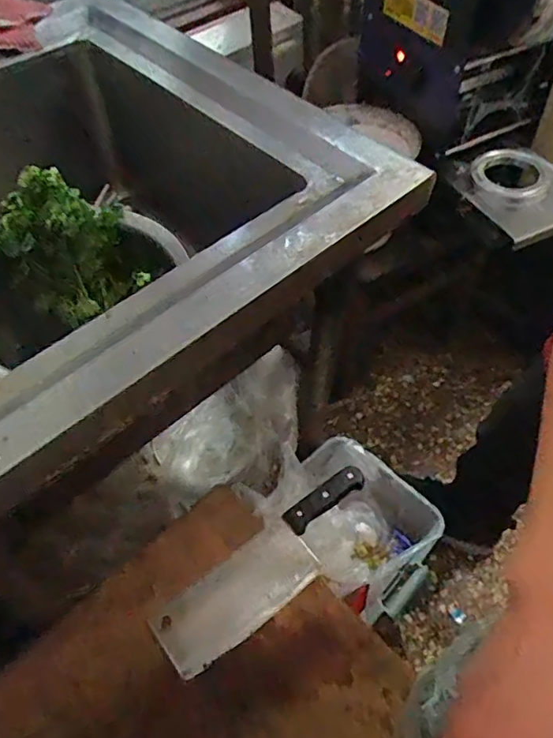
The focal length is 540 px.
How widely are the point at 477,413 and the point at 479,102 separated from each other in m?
0.68

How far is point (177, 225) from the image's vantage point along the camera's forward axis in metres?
1.05

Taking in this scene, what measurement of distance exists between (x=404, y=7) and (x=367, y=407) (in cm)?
77.7

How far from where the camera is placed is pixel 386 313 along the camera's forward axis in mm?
1204

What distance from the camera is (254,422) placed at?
3.391ft

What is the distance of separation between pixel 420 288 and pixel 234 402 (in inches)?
19.57

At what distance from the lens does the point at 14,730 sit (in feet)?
1.66

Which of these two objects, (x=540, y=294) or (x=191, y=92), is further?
(x=540, y=294)

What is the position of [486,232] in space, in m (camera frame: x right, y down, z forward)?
(0.443, -0.287, 1.168)

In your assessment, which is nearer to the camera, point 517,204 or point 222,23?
point 517,204

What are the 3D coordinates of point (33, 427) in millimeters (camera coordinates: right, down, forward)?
(-171, 41, 377)

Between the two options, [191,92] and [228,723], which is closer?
[228,723]

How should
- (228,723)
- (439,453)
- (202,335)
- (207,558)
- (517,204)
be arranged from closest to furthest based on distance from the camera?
(202,335)
(228,723)
(207,558)
(517,204)
(439,453)

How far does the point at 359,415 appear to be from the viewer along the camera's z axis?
4.196ft

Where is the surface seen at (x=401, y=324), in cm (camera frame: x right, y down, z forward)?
(28.5, -10.2, 125.2)

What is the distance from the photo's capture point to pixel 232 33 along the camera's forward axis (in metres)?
1.12

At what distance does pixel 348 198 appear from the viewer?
0.53m

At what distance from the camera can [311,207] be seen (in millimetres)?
534

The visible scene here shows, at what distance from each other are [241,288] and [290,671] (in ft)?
1.29

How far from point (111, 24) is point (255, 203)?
0.42 m

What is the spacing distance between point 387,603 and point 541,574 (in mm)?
479

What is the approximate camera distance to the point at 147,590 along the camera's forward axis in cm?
59.2

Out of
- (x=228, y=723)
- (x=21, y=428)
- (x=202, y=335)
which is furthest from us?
(x=228, y=723)
